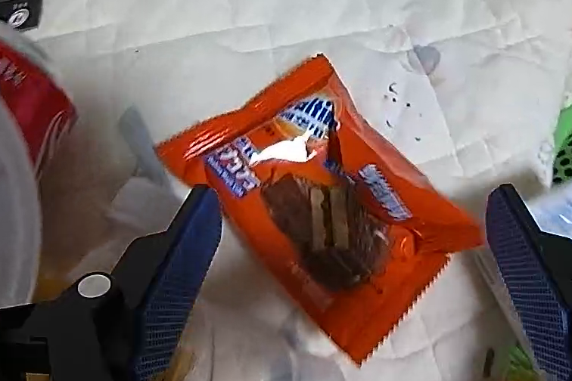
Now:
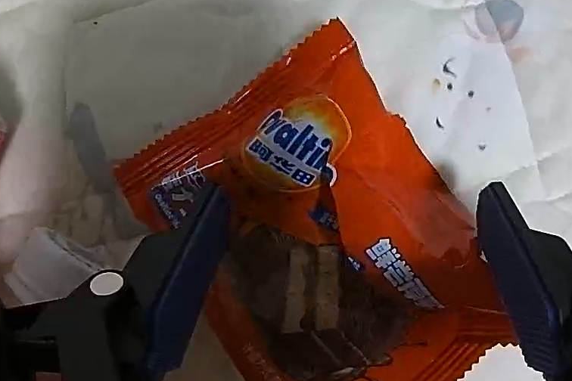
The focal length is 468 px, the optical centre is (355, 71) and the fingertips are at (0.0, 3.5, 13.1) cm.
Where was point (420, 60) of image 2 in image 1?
[373, 83]
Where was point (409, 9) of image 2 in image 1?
[363, 51]
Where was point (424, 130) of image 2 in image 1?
[379, 127]
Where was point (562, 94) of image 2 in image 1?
[470, 106]
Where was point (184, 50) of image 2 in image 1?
[210, 71]
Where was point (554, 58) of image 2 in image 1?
[463, 83]
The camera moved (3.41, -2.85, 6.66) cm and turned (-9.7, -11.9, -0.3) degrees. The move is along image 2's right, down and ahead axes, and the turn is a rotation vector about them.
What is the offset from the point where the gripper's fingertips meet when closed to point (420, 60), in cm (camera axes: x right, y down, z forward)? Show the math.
Match in image 1: (373, 83)
Lens distortion: small
With the camera's turn undone = (373, 83) rotated by (9.7, 11.9, 0.3) degrees = (474, 3)
Disparity in y = 3 - 60 = -57 px
Pixels from centre = 3 - 71 = -68 px
Depth = (focal length * move down - pixels from centre * move ahead) / disparity = (468 * (-2.85) - (-68) * 6.66) / (-57) = (-1333.8 - (-452.88)) / (-57) = -880.92 / (-57) = 15.5 cm
Right of the camera = (x - centre x) * depth / focal length = (420 - 355) * 15.5 / 468 = 2.2 cm
Down from the camera = (y - centre y) * depth / focal length = (60 - 71) * 15.5 / 468 = -0.4 cm
Offset = (right, down, depth) - fingertips = (2.2, -0.4, 15.5) - (0.0, 3.5, 13.1) = (2.2, -3.9, 2.4) cm
Is that point where the fingertips would close? no
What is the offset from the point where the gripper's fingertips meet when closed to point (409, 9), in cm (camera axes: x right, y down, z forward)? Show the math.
Match in image 1: (363, 51)
Lens distortion: small
With the camera's turn undone = (363, 51) rotated by (9.7, 11.9, 0.3) degrees = (464, -31)
Disparity in x = 464 - 409 = 55 px
Pixels from centre = 464 - 355 = 109 px
Depth = (focal length * move right - pixels from centre * move ahead) / disparity = (468 * 3.41 - 109 * 6.66) / 55 = (1595.88 - 725.94) / 55 = 869.94 / 55 = 15.8 cm
Right of the camera = (x - centre x) * depth / focal length = (409 - 355) * 15.8 / 468 = 1.8 cm
Down from the camera = (y - centre y) * depth / focal length = (9 - 71) * 15.8 / 468 = -2.1 cm
Offset = (right, down, depth) - fingertips = (1.8, -2.1, 15.8) - (0.0, 3.5, 13.1) = (1.8, -5.6, 2.7) cm
Is that point where the fingertips would close? no
